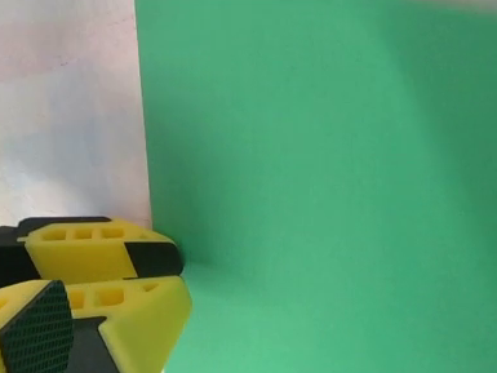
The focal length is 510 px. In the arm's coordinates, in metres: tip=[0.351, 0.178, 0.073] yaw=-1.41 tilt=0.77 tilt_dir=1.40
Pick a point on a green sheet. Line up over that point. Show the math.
Green sheet: at (353, 145)
Spot straight below the gripper: (408, 203)
Offset right in the image ≈ -0.017 m
Offset up in the image ≈ 0.013 m
Image right, in the arm's axes = (cos(yaw), sin(yaw)) = (cos(-1.41), sin(-1.41)) = (0.160, -0.987)
Image up, in the arm's axes = (-sin(yaw), cos(yaw)) = (0.987, 0.160)
Move = offset right × image right + offset up × image up = -0.017 × (0.160, -0.987) + 0.013 × (0.987, 0.160) = (0.010, 0.019) m
New position = tip + move = (0.351, 0.178) + (0.010, 0.019) = (0.361, 0.197) m
Length of the move = √(0.010² + 0.019²) = 0.021 m
Lined up before the move (within 0.02 m)? 0.021 ≥ 0.02, so no
